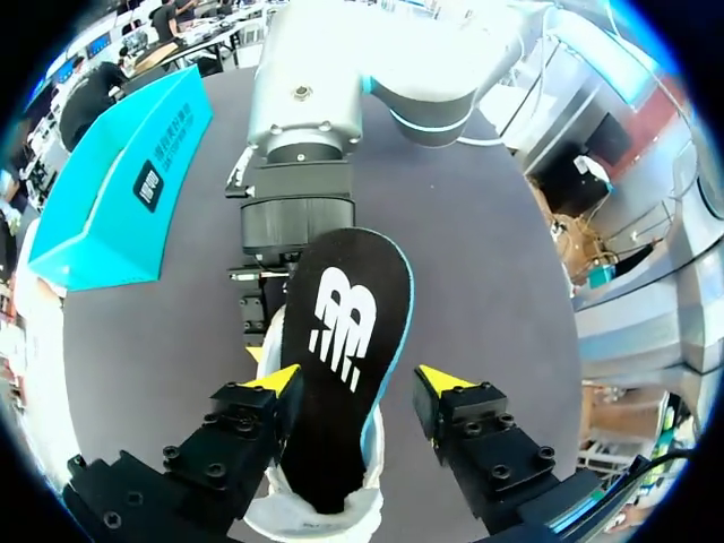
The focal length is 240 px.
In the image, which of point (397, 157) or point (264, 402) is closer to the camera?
point (264, 402)

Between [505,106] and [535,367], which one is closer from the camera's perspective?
[535,367]

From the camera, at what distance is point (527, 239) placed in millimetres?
329

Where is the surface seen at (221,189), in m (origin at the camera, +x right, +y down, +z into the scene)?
(-0.202, -0.127, 0.289)

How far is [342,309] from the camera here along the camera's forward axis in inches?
4.35

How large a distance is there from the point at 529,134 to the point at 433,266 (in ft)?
5.947

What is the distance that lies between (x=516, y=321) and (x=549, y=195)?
77.66 inches

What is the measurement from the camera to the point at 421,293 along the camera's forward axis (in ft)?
0.898

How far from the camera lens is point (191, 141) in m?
0.289

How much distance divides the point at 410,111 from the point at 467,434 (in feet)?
0.794

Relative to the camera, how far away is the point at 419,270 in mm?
283

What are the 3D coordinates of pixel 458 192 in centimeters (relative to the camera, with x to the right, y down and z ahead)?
(15.4, -13.1, 33.6)

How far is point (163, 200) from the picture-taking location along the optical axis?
0.780ft

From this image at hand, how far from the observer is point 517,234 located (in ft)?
1.075

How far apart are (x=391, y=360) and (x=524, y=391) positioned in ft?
0.938

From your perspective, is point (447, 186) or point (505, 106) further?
point (505, 106)

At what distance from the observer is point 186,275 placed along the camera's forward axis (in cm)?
24.3
